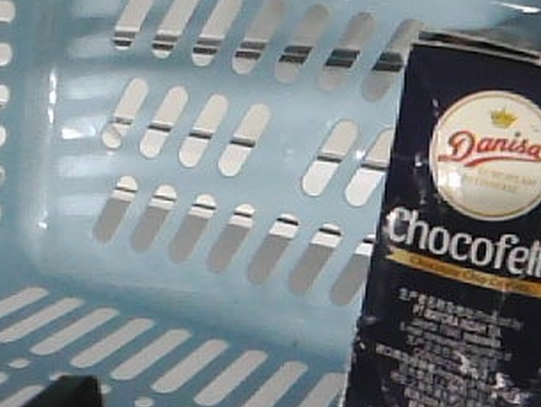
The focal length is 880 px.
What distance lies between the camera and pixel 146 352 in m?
0.33

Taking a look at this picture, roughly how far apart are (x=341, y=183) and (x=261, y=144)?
0.121 feet

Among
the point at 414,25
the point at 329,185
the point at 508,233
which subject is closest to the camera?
the point at 508,233

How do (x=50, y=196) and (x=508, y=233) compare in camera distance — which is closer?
(x=508, y=233)

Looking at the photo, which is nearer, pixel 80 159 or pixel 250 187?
pixel 250 187

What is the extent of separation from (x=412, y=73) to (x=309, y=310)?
0.594ft

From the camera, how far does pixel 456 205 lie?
16.3cm

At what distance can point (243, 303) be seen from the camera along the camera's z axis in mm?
348

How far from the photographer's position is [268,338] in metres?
0.34

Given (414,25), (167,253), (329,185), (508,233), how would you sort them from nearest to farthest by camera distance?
(508,233), (414,25), (329,185), (167,253)

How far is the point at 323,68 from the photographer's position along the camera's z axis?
1.060 ft

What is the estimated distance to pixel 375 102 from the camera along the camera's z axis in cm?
31.4

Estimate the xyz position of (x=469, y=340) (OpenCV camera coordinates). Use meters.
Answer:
(0.038, 0.027, 0.166)

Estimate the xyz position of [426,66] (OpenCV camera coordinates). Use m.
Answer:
(0.029, -0.026, 0.162)

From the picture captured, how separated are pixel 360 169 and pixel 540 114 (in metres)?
0.16

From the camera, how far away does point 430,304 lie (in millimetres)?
169

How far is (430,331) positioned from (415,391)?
13 mm

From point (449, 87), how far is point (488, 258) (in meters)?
0.03

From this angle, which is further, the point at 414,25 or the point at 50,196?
the point at 50,196

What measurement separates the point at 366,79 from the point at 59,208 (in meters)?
0.15

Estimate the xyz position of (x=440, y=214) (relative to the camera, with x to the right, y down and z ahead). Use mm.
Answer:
(32, 2, 165)

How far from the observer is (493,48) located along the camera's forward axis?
16.0 cm

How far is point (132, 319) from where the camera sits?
0.36m
